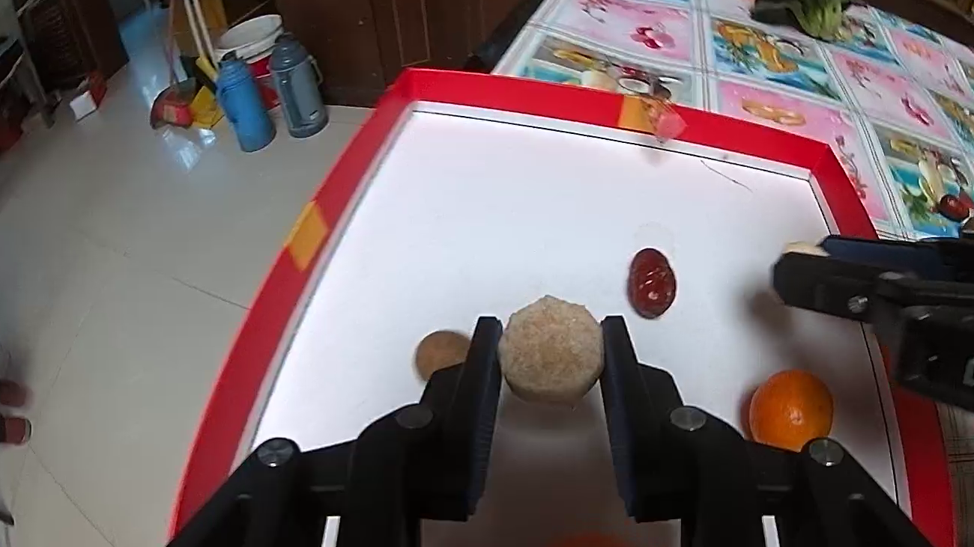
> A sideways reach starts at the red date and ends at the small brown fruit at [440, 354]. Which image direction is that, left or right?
left
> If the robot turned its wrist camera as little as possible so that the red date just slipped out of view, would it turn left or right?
left
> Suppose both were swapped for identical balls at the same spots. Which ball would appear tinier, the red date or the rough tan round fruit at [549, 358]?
the red date
